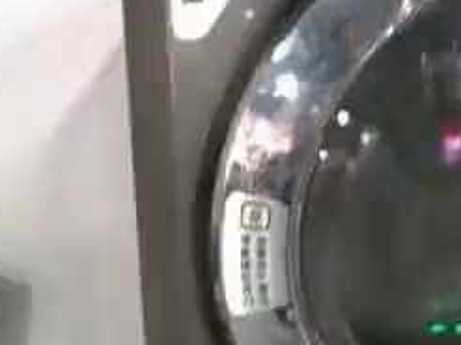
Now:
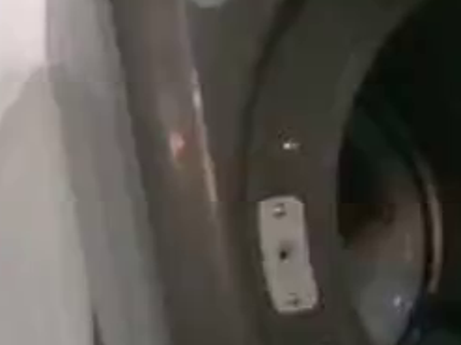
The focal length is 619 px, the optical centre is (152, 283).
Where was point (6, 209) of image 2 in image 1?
[126, 112]
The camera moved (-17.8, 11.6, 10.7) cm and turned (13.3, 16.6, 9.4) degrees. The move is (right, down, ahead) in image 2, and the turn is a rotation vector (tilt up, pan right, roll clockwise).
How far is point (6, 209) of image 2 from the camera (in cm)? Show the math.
Same point in image 1: (126, 112)
Lens distortion: small
With the camera's turn undone = (126, 112) rotated by (-13.3, -16.6, -9.4) degrees = (-74, 276)
Parallax in x = -74 − 6 = -80 px
Pixels from centre = -74 − 152 = -226 px
Depth = (focal length × move right − pixels from centre × move ahead) / parallax = (619 × (-17.8) − (-226) × 10.7) / (-80) = (-11018.2 − (-2418.2)) / (-80) = -8600 / (-80) = 107.5 cm
